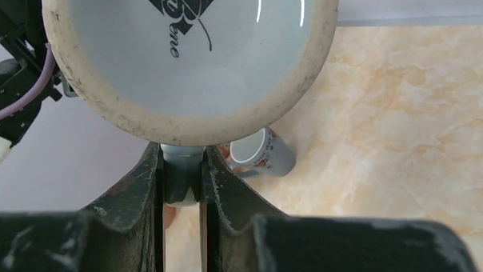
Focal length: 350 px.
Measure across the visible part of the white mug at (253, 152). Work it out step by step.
Real size: about 9.3 cm
Edge pixels: (230, 153), (291, 151)
Size in pixels = sqrt((291 - 230)^2 + (153 - 151)^2) = 61 px
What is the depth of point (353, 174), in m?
0.451
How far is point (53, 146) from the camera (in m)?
0.750
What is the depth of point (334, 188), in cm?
46.0
